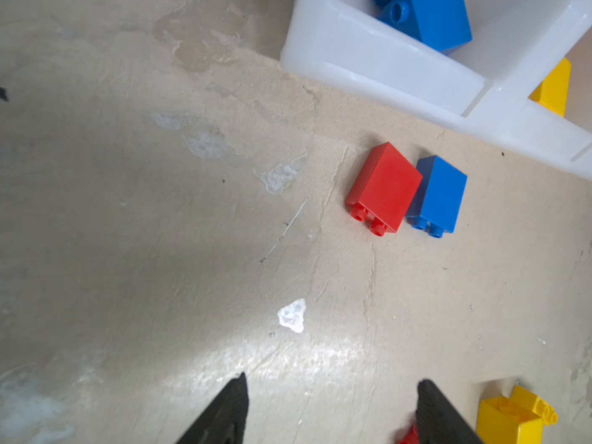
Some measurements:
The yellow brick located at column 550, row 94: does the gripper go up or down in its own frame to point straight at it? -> up
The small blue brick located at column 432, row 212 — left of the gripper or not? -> no
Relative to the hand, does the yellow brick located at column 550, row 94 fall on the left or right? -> right
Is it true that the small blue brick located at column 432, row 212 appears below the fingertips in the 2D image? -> no
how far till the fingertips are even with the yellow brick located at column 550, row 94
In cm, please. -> 15.4 centimetres
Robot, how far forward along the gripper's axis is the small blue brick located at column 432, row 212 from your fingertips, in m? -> 0.104 metres
